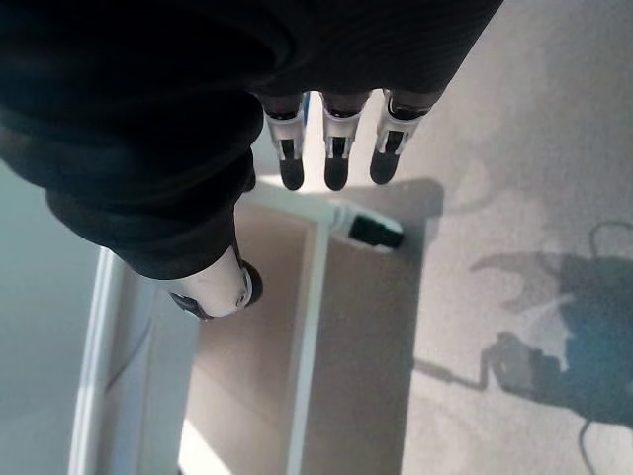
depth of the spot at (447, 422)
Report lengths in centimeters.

around 56.4 cm

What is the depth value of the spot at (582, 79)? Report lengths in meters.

around 0.423 m

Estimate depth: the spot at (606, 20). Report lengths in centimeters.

around 39.8 cm

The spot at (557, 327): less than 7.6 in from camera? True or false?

false

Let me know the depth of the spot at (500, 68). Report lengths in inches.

around 19.8 in

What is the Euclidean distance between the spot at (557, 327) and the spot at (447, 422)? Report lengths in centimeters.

around 25.3 cm

